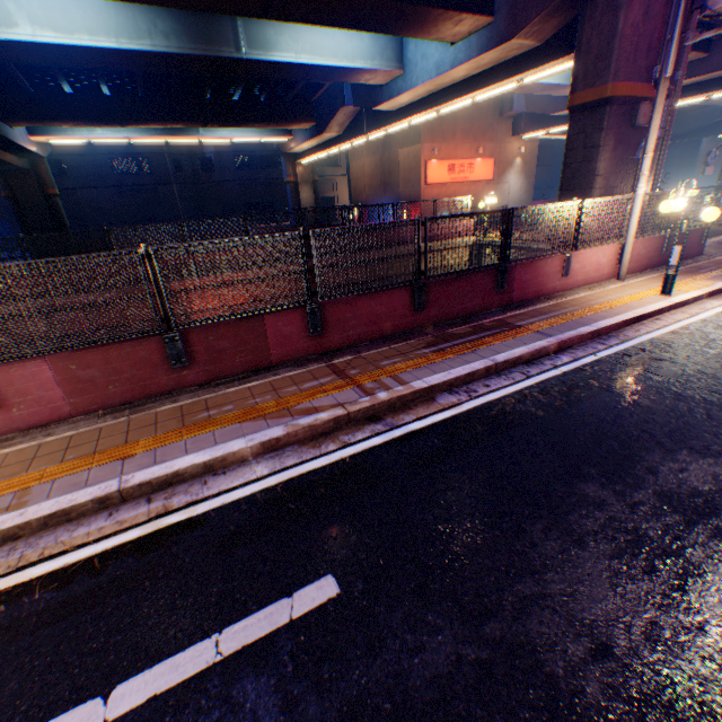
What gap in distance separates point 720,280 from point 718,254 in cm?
420

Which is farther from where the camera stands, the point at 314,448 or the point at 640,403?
the point at 640,403

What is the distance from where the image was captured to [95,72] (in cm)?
1833

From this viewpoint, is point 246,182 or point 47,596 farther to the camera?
point 246,182

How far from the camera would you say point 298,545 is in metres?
3.35

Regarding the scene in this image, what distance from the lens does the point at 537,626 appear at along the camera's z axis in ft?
8.48

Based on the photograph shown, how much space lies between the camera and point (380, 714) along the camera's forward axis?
2.21 meters

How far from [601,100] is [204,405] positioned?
13.3m

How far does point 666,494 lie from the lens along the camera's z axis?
3570 mm

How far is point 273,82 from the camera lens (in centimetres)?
2131

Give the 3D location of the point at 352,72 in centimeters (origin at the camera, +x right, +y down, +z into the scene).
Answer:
(-38, -1282, 1606)

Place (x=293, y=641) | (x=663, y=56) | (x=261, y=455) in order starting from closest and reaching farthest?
(x=293, y=641), (x=261, y=455), (x=663, y=56)

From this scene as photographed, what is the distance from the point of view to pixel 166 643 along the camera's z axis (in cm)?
266

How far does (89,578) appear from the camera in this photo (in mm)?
3197

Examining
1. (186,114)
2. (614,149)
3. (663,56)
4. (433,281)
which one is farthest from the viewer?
(186,114)

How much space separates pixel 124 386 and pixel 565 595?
6031 millimetres

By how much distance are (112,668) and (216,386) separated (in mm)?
3889

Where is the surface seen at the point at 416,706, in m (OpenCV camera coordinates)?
(0.34, 2.13, 2.23)

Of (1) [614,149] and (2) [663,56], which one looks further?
(1) [614,149]

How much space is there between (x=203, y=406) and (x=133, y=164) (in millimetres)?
45594

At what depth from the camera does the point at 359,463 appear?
4332 millimetres

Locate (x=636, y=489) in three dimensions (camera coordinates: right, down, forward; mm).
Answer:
(2798, 1299, 3662)

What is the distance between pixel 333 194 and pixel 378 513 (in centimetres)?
5165
